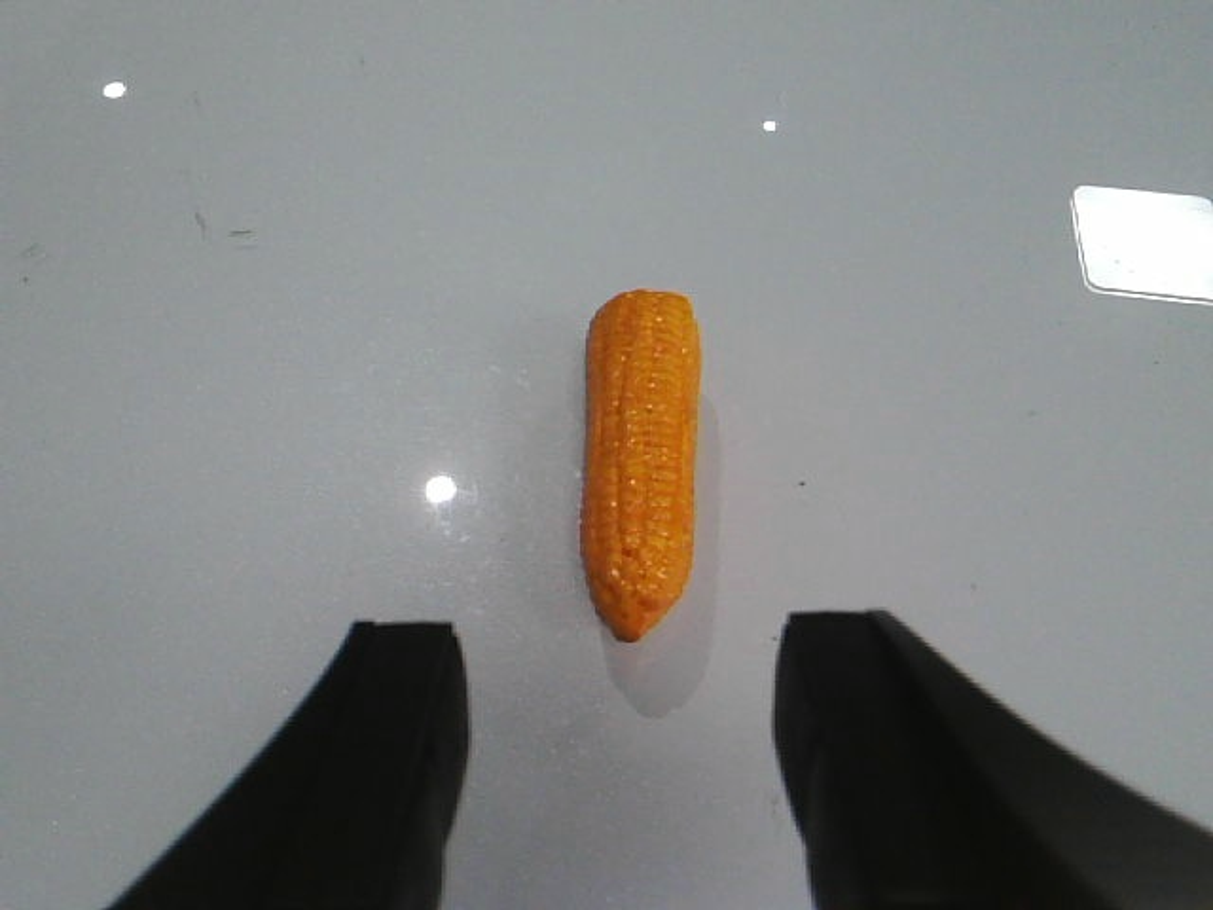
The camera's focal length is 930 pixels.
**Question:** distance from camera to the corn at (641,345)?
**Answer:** Close to 33.6 cm.

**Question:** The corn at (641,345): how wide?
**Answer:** I'd put it at 3.7 cm.

